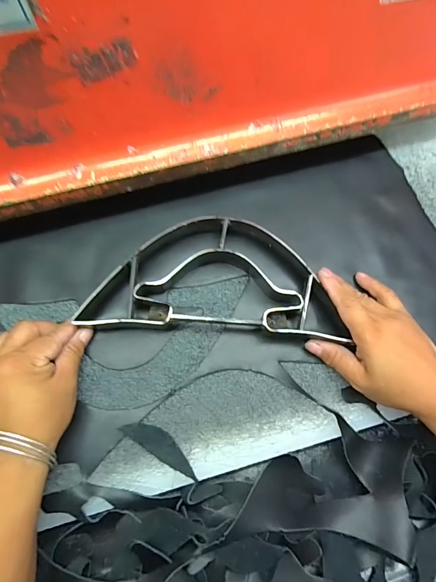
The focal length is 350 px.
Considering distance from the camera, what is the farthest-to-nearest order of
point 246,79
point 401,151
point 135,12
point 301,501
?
point 401,151
point 301,501
point 246,79
point 135,12

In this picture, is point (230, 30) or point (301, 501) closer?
point (230, 30)

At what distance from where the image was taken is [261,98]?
32.9 cm

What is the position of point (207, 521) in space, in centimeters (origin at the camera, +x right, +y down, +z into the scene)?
(-1.0, 21.9, 33.7)

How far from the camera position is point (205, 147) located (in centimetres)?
34.6

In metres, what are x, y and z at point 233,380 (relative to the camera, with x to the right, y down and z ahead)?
(0.016, 0.088, 0.350)

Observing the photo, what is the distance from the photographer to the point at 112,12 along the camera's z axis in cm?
22.4

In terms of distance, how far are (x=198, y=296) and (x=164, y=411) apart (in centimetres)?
11.9

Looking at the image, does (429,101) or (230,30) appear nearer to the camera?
(230,30)

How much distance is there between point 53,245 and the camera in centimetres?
38.6

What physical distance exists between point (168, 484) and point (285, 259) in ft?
0.81

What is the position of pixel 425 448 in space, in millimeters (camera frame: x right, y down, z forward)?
(211, 160, 361)

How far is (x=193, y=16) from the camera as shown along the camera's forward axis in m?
0.24

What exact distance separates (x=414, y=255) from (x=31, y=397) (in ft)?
1.32

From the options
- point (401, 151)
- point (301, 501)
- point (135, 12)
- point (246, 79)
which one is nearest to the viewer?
point (135, 12)

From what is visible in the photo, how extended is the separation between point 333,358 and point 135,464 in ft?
0.69

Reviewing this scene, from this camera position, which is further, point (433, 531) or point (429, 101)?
point (429, 101)

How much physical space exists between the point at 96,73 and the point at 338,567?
444mm

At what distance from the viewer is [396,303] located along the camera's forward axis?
351 millimetres

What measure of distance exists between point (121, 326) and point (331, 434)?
23.1 centimetres

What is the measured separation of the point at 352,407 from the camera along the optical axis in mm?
346

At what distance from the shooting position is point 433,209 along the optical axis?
0.42 metres

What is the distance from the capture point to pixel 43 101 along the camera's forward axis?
268mm
